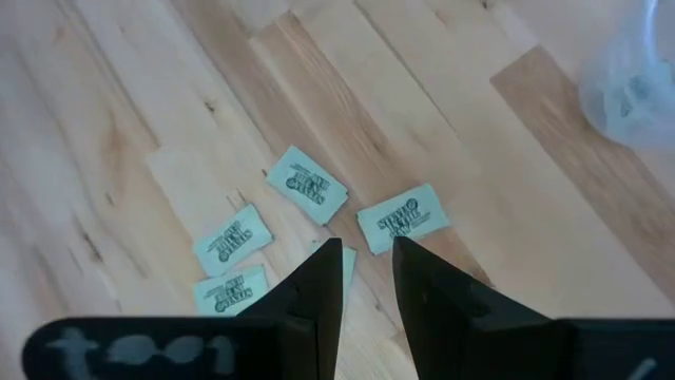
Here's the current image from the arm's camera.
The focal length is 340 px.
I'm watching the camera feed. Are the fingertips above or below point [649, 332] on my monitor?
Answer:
above
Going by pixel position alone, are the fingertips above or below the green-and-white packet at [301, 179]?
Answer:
below
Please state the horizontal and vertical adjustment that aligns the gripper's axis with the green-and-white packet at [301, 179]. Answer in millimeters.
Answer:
41 millimeters left, then 26 millimeters down
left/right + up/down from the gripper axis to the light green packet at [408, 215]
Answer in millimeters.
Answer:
40 millimeters right, then 47 millimeters down
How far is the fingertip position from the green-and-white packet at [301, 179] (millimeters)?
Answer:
166 millimeters
